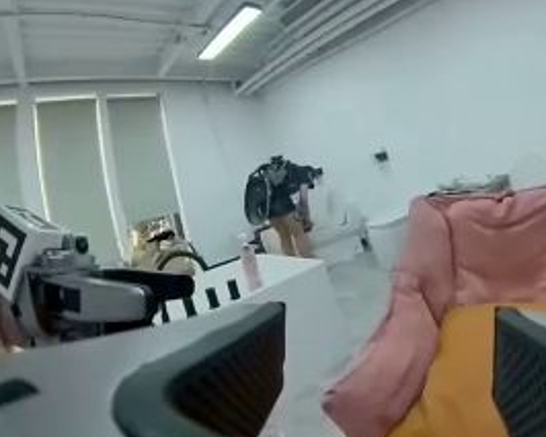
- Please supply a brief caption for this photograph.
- Gripper view of a bright white room
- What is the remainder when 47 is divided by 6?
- The remainder is 5.
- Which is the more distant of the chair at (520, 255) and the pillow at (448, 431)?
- The chair.
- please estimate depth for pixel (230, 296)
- Roughly 1.41 metres.
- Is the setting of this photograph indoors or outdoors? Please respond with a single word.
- Indoors
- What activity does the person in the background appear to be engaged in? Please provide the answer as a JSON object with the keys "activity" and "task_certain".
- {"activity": "bending forward near the wall while wearing equipment on the back", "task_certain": false}
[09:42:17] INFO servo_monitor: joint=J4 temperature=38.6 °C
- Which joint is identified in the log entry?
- The log entry identifies joint J4.
